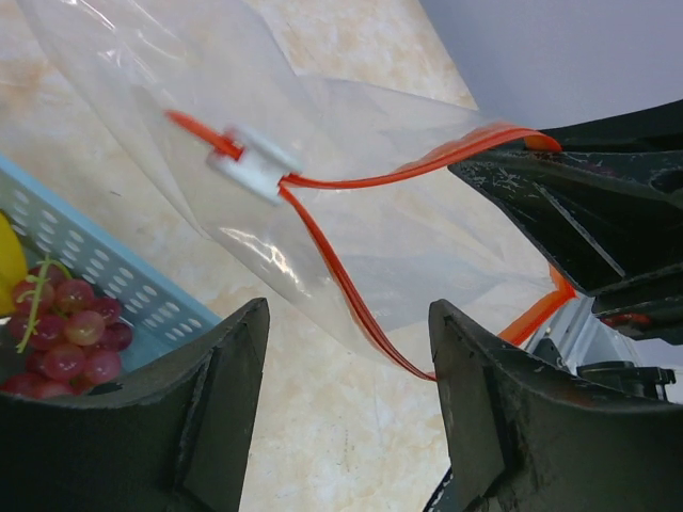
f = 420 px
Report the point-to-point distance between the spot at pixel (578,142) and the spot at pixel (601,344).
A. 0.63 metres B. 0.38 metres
A
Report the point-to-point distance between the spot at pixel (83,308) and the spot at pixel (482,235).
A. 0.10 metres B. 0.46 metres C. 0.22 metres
B
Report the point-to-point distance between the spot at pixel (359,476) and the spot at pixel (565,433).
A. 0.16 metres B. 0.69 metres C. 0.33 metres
C
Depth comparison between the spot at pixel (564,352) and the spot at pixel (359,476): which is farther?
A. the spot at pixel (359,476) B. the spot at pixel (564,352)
B
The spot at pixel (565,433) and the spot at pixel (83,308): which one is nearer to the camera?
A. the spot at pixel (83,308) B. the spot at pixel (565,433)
B
